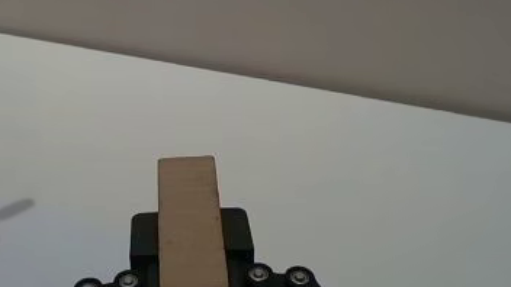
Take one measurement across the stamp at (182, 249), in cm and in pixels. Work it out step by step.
Actual size ~ 1.8 cm
Edges: (157, 251), (225, 248)
Size in pixels = sqrt((225 - 157)**2 + (251 - 248)**2) = 68 px
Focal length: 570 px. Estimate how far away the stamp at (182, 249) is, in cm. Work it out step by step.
Depth = focal length * actual size / size in pixels = 570 * 1.8 / 68 = 15.1 cm
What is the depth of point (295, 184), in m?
0.344
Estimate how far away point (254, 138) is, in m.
0.384
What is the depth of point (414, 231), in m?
0.308
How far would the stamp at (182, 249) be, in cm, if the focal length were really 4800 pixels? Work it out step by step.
Depth = focal length * actual size / size in pixels = 4800 * 1.8 / 68 = 127.1 cm
